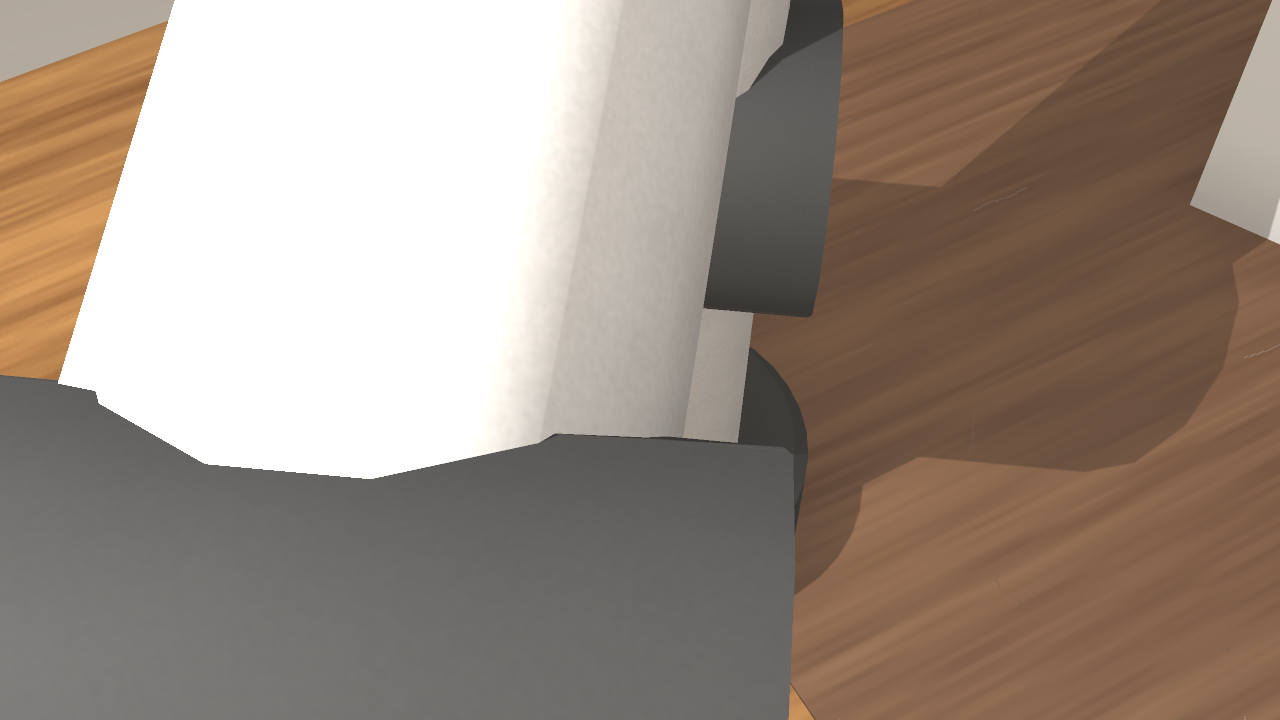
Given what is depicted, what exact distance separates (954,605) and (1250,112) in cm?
18.5

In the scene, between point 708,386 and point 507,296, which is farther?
point 708,386

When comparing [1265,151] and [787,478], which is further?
[1265,151]

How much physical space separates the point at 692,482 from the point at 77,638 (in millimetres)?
43

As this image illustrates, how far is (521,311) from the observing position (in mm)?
130

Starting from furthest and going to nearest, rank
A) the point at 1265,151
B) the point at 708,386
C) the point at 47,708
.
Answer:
the point at 1265,151 → the point at 708,386 → the point at 47,708

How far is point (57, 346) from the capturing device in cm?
51.1

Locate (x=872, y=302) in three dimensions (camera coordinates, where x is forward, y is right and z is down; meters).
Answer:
(0.529, 0.072, -0.018)

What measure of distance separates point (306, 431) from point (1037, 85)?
0.507 meters

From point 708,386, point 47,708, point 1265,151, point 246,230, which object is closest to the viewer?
point 47,708

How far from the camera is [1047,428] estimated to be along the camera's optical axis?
0.500 metres

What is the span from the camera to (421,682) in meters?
0.108

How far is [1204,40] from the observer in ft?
2.001

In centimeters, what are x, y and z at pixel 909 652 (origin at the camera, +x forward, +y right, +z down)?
(45.3, 7.2, 7.8)

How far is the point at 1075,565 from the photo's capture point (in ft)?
1.546

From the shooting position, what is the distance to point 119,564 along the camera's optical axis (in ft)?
0.372

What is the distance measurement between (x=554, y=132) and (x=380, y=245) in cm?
1.8

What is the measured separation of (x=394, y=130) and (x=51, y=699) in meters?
0.050

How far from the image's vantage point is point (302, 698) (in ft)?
0.352

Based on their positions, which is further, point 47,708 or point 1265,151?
point 1265,151

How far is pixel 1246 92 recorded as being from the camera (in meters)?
0.518

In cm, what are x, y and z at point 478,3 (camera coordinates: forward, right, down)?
(13.6, -1.3, -2.8)
